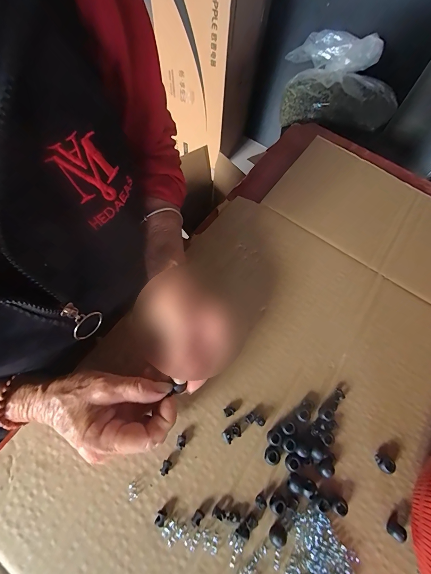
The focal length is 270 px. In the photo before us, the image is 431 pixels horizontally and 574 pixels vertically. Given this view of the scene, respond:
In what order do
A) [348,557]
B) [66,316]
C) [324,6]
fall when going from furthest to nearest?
[324,6]
[348,557]
[66,316]

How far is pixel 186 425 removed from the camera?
28.1 centimetres

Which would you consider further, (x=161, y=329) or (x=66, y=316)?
(x=161, y=329)

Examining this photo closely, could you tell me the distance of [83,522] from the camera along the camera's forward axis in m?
0.246

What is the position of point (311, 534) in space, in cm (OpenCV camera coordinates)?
(8.7, 22.5, 24.8)

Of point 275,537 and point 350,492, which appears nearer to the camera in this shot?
point 275,537

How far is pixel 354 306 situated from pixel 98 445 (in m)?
0.321

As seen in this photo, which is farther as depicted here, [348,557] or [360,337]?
[360,337]

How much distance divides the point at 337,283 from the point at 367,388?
13.3cm

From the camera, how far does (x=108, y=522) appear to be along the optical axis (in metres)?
0.247

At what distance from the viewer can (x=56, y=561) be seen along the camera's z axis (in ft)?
0.763

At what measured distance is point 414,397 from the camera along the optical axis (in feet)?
1.010

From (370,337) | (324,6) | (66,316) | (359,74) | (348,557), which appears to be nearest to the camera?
(66,316)

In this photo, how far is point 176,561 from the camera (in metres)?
0.238

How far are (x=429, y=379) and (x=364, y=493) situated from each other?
0.150 m

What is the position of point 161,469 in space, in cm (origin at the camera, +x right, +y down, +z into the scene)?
(-5.2, 17.6, 26.3)

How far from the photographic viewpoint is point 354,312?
0.351 metres

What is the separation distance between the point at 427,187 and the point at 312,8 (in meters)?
0.883

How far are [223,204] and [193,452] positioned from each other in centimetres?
32.5

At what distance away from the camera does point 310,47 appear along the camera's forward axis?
0.774 metres

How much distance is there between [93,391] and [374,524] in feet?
0.942

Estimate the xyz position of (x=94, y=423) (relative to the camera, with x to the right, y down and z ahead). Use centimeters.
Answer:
(-9.4, 10.6, 21.2)

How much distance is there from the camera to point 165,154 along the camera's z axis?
0.308 meters
